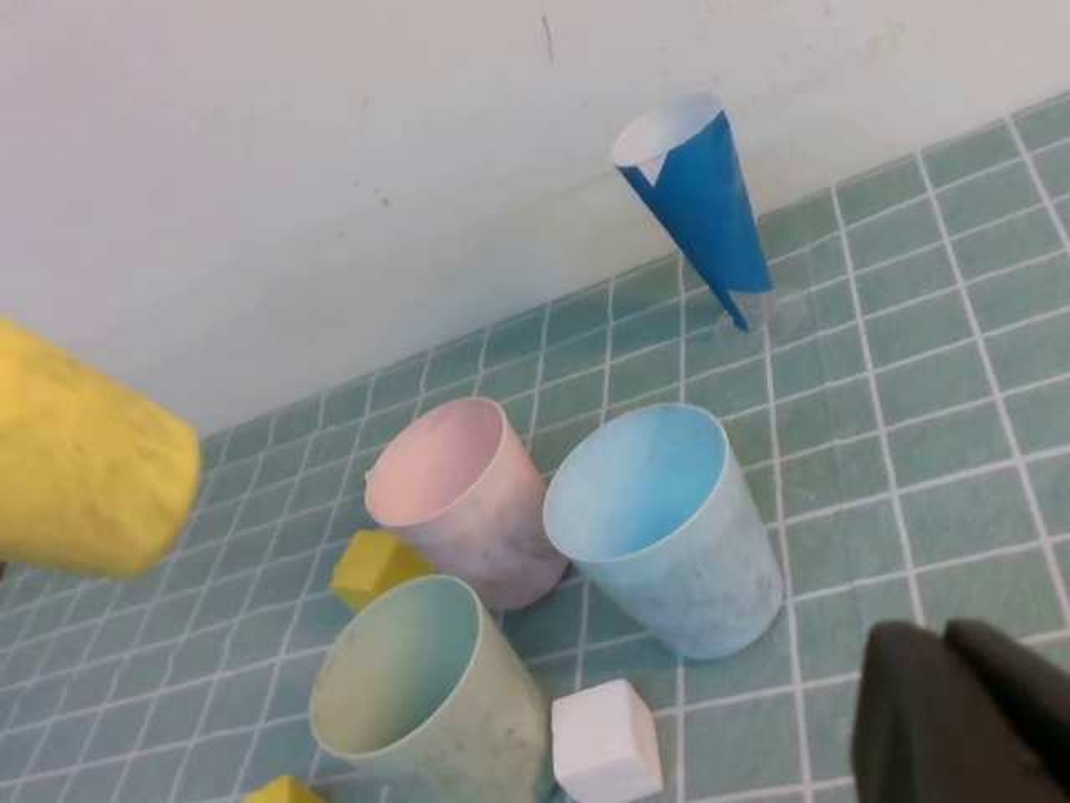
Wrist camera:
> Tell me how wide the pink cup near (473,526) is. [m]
0.070
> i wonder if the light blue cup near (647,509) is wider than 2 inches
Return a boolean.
true
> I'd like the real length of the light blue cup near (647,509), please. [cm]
10.2
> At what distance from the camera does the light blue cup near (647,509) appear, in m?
0.433
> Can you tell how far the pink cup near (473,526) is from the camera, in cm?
45.7
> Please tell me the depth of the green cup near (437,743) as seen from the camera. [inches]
14.5
